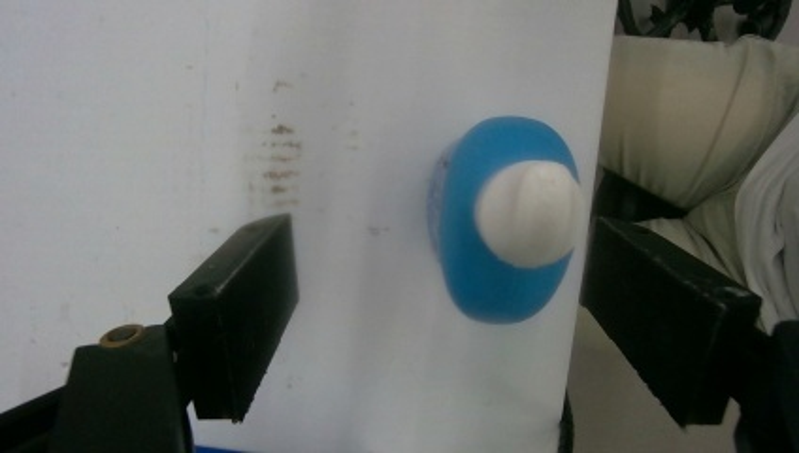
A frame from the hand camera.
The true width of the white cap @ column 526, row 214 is 0.031 m.
